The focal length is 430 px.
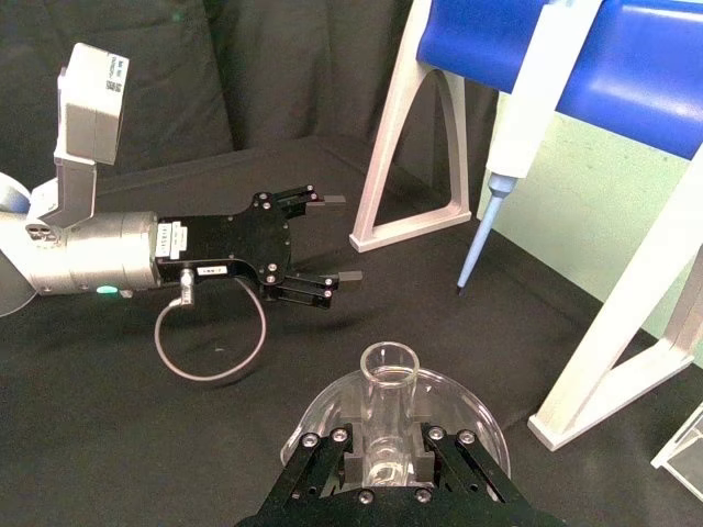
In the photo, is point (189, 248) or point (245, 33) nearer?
point (189, 248)

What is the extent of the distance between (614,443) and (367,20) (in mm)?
663

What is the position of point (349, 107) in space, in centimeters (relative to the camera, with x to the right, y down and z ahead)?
(-0.1, -28.3, 77.6)

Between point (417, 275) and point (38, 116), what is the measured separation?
0.550 meters

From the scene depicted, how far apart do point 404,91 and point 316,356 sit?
26.2 centimetres

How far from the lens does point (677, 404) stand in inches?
13.57

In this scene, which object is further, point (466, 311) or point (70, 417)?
point (466, 311)

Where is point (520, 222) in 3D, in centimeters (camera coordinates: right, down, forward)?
(34.9, -8.7, 88.7)

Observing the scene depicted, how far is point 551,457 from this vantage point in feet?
1.018

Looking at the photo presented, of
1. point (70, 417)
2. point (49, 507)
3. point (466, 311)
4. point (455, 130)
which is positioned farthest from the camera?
point (455, 130)

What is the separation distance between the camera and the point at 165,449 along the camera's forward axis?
312 mm

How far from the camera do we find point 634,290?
0.251 meters

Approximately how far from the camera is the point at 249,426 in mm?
328

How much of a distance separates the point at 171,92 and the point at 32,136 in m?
0.197

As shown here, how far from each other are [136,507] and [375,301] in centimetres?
26.0

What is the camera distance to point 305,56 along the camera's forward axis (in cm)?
69.9

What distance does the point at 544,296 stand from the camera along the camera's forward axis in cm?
45.1

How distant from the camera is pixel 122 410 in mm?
338

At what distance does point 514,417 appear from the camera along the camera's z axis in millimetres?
336

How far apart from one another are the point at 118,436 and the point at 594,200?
75.1cm

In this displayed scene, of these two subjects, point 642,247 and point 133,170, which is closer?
point 642,247

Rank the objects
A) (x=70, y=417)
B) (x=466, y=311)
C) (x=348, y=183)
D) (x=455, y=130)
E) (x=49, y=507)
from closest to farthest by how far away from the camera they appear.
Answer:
(x=49, y=507), (x=70, y=417), (x=466, y=311), (x=455, y=130), (x=348, y=183)

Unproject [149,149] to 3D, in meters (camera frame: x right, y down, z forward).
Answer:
(-0.309, -0.177, 0.663)
